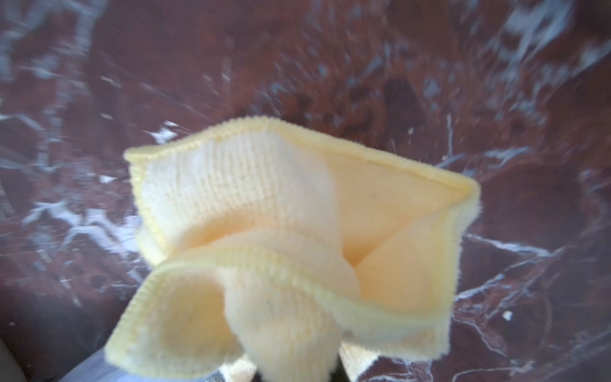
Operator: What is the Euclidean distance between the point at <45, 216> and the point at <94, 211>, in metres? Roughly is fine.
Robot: 0.04 metres
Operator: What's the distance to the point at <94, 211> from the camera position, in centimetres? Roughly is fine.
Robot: 14 centimetres
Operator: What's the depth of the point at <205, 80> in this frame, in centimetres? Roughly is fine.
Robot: 11 centimetres
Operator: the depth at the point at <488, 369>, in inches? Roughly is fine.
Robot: 6 inches
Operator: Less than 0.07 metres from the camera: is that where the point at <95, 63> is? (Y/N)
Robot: N
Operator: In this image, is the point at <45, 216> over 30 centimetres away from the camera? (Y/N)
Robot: N
